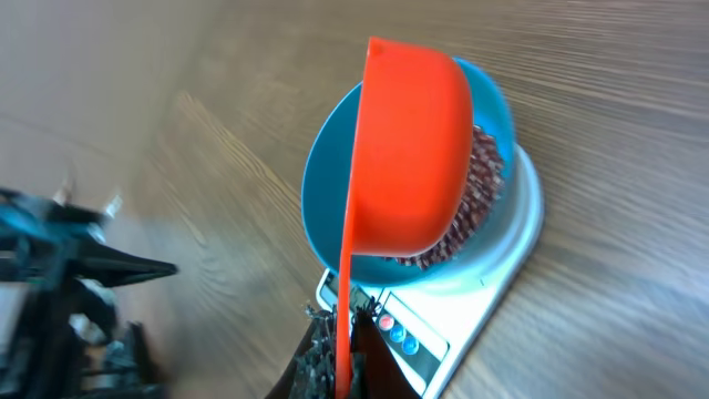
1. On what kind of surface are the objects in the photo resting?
The objects are resting on a brown surface with a wood-grain pattern.
2. How much is the distance from the scoop at <404, 155> to the surface at <598, 67> in cm? Roughly is fine. Don't use digits.
Twenty-seven centimetres.
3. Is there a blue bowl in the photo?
Yes, there is a blue bowl in the photo.
4. Check: the surface at <439, 258> nearer than 17 centimetres to camera?
No.
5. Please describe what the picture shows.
The picture shows a gripper holding an orange-red scoop over a blue bowl of small dark red pieces, which sits on a white device with buttons, while another dark gripper appears blurred at the left.
6. Which one is more in the foreground, the bowl at <321, 190> or the surface at <591, 280>?
The surface at <591, 280>.
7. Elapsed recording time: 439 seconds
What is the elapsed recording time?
The elapsed recording time is 439 seconds.
8. Which of the two, the surface at <669, 134> or the scoop at <404, 155>, is further from the camera?
The surface at <669, 134>.
